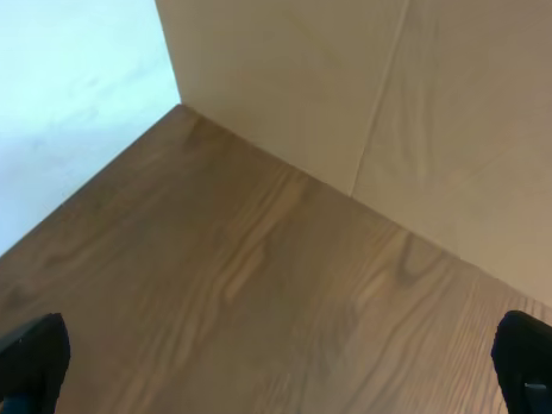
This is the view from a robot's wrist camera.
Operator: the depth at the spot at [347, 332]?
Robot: About 57.6 centimeters
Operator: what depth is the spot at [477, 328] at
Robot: About 57.8 centimeters
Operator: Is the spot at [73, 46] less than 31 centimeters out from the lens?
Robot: No
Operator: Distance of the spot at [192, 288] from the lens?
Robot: About 61.2 centimeters
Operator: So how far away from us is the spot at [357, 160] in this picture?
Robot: About 61.9 centimeters
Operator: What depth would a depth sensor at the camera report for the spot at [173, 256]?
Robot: About 64.1 centimeters
